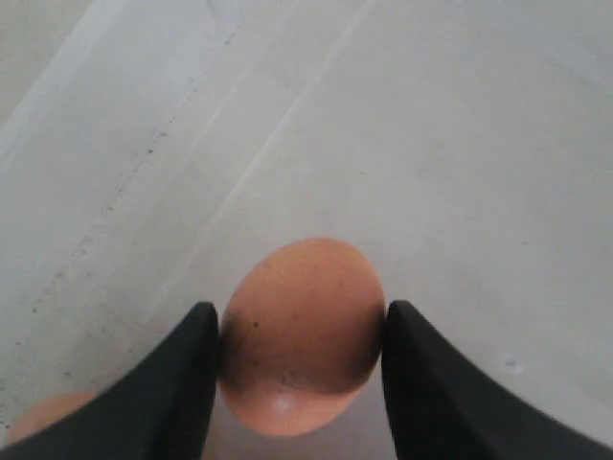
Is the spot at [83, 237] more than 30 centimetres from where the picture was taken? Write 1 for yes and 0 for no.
0
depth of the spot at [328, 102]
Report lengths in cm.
18.0 centimetres
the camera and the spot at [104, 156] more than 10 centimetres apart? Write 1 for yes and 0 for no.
1
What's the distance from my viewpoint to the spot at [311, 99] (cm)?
18.1 centimetres
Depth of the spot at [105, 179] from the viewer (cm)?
18.4 centimetres
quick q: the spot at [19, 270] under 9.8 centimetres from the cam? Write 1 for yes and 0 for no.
0
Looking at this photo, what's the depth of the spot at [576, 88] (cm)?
17.3 centimetres
